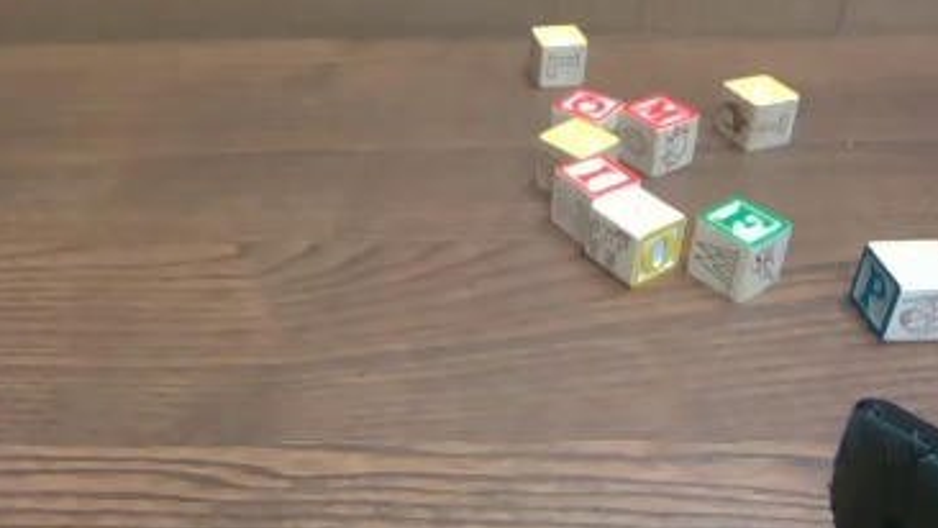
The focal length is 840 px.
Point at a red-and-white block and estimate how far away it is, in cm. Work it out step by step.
Position in the image: (654, 121)
Edges: (618, 135), (695, 135)
Size in pixels = 695 - 618 = 77 px
True size ≈ 4.0 cm
Distance from the camera = focal length * true size / size in pixels = 840 * 4.0 / 77 = 43.6 cm
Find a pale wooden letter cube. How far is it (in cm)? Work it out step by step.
Position in the image: (757, 101)
Edges: (749, 150), (764, 75)
Size in pixels = sqrt((764 - 749)^2 + (150 - 75)^2) = 76 px
True size ≈ 4.3 cm
Distance from the camera = focal length * true size / size in pixels = 840 * 4.3 / 76 = 47.5 cm
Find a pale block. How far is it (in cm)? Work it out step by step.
Position in the image: (911, 280)
Edges: (913, 242), (913, 339)
Size in pixels = 339 - 242 = 97 px
True size ≈ 3.9 cm
Distance from the camera = focal length * true size / size in pixels = 840 * 3.9 / 97 = 33.8 cm
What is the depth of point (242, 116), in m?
0.52
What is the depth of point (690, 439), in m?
0.30
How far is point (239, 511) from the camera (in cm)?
27.7
